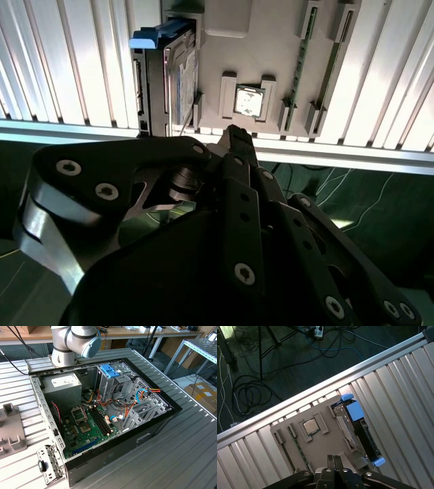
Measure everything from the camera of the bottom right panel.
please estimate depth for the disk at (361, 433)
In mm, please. about 209 mm
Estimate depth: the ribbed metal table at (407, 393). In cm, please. about 37.5 cm
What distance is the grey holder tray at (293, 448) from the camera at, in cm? about 34.6 cm
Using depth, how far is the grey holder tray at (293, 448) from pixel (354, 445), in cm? about 16.6 cm
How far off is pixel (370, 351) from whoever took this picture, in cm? about 125.6 cm
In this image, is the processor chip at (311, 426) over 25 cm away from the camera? yes
